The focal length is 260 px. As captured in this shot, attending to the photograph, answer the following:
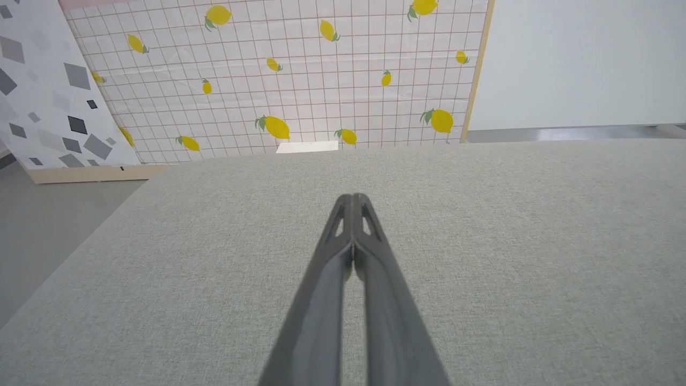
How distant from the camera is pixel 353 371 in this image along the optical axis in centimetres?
17.8

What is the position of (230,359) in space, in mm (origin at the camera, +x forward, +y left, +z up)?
(190, 83, -132)

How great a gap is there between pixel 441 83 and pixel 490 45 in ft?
0.964

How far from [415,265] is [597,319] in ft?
0.474

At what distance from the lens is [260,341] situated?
0.651ft

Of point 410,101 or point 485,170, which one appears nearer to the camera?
point 485,170

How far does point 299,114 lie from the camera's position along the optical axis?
93.6 cm

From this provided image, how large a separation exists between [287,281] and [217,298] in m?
0.063

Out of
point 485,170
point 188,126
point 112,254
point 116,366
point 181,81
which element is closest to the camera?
point 116,366

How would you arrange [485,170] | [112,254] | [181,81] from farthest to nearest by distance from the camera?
[181,81] > [485,170] > [112,254]

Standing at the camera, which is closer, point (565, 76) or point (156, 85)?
point (156, 85)

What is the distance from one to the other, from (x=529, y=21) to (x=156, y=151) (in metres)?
1.496

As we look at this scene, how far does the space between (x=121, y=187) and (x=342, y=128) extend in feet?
3.239

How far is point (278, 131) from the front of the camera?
0.974 m

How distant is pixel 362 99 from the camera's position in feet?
2.969

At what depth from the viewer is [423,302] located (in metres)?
0.212

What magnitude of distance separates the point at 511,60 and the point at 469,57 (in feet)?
1.002

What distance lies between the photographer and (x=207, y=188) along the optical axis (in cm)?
38.0

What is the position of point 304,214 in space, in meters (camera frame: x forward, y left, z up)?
(0.309, 0.044, -0.037)

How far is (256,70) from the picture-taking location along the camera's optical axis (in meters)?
0.848

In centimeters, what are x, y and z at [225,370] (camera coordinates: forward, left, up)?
(18.4, 8.4, -13.7)

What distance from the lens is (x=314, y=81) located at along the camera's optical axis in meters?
0.869
